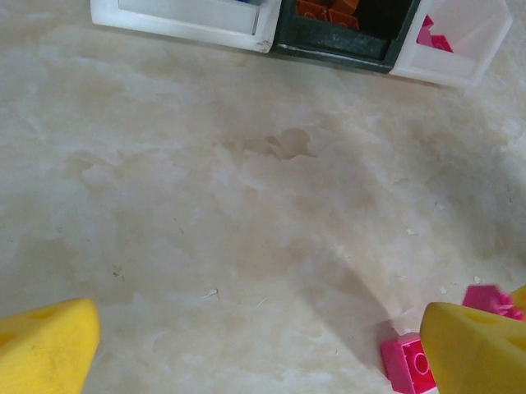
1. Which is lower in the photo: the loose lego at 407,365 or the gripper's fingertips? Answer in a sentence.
In the photo, the loose lego at 407,365 appears lower than the gripper's fingertips.
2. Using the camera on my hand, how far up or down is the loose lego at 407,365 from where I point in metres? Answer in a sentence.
Nudge it 0.117 metres down.
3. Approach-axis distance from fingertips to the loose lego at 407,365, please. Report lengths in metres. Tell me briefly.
Approximately 0.072 metres.
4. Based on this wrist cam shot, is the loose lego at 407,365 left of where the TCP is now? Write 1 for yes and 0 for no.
0
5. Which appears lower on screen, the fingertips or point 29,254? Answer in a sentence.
The fingertips are lower in the image.
